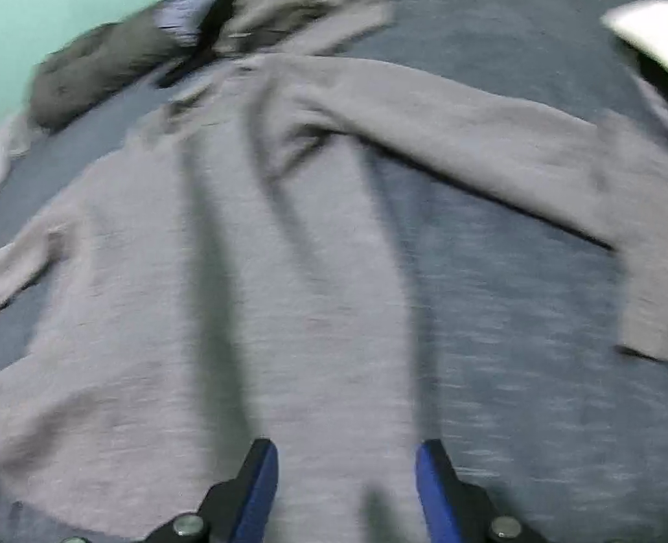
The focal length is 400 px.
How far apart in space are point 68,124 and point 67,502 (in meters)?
1.260

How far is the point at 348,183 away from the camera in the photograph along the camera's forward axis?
323 millimetres

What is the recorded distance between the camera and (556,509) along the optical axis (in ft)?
0.423

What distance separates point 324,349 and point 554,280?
0.144 m

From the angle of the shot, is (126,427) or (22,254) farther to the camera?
(22,254)

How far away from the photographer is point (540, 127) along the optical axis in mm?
293

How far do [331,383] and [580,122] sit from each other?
29.8 cm

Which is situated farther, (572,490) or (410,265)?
(410,265)

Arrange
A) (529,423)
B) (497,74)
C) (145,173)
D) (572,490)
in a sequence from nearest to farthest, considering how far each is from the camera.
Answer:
(572,490) < (529,423) < (497,74) < (145,173)

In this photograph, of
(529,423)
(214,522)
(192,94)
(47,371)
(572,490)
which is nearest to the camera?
(214,522)

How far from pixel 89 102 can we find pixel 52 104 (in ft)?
0.512

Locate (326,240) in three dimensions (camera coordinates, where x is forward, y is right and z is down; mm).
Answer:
(288, -5, -22)

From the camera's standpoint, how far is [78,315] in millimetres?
356

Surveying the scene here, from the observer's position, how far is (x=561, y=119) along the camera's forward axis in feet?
0.938

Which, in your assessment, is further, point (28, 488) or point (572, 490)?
point (28, 488)

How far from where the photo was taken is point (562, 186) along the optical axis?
0.763 ft

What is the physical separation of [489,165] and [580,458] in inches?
8.04

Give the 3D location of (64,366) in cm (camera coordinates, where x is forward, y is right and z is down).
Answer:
(31.6, -26.3, 7.8)

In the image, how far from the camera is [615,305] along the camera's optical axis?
0.185 meters

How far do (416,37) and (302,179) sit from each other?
1.217 feet

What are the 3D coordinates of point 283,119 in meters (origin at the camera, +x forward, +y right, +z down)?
(0.447, -0.059, -0.182)

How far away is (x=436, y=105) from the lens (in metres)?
0.340

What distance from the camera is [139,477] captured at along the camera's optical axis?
212 mm
